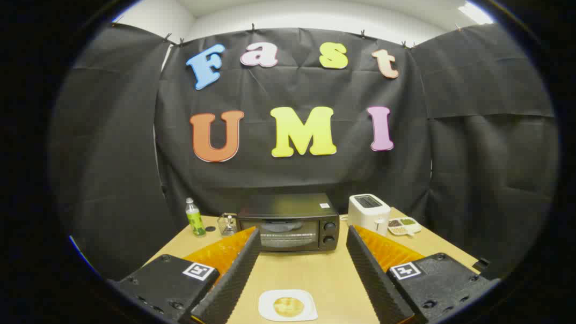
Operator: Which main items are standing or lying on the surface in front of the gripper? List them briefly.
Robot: Toaster oven, green-labelled bottle, white appliance, white dish, small glass item
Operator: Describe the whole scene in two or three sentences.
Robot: A two-jawed gripper with black and orange fingers reaches over a light wooden table holding a black toaster oven, a bottle with a green label, a white appliance and a white dish with a yellowish centre. Behind the table hangs a black cloth backdrop with large colourful letters spelling "Fast UMI". The wide-angle lens gives the view a curved, dark border.
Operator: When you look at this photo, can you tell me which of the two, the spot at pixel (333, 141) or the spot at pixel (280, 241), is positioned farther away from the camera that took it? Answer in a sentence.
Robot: That's the spot at pixel (333, 141).
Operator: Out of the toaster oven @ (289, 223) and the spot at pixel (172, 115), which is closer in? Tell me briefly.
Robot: Looks like the toaster oven @ (289, 223).
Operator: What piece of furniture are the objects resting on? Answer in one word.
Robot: Table
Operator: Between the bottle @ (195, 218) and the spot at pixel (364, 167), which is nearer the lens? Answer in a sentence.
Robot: The closer one is the bottle @ (195, 218).
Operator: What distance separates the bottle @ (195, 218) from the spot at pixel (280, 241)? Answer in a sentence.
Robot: It comes to 0.375 m.
